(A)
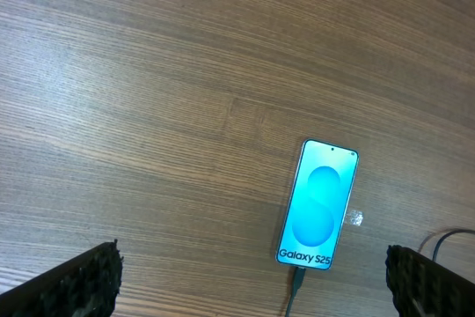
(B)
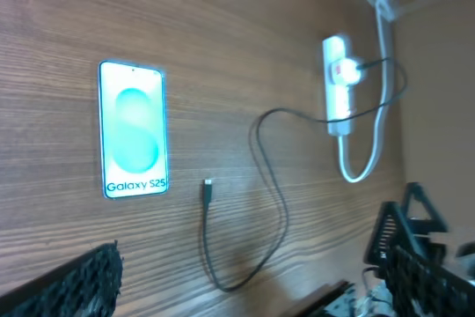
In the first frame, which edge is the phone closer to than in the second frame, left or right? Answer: right
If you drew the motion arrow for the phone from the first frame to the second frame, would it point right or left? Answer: left
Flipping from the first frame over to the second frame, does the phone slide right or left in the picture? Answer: left
